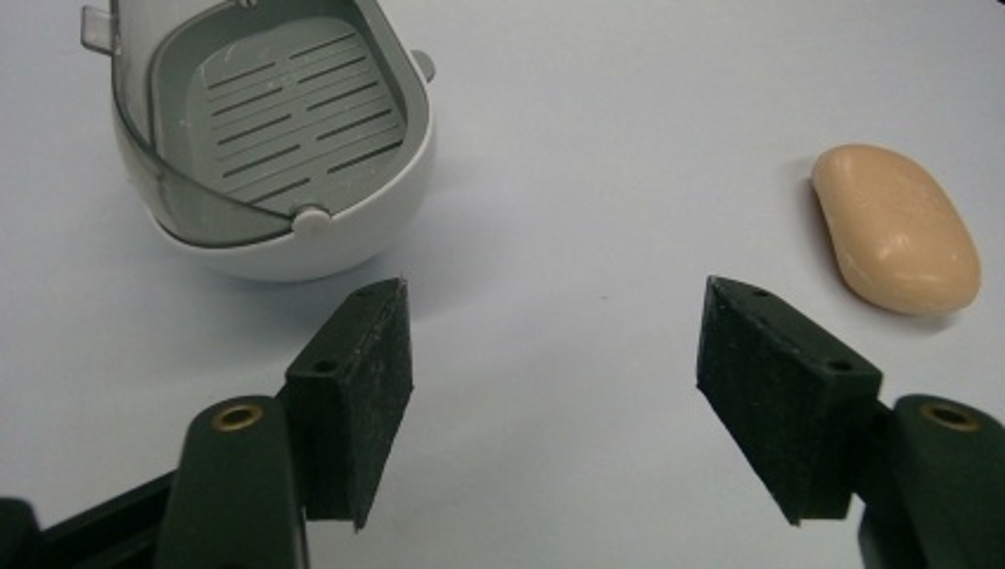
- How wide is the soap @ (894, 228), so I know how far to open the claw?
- Approx. 5.6 centimeters
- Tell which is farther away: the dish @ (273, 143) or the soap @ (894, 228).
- The soap
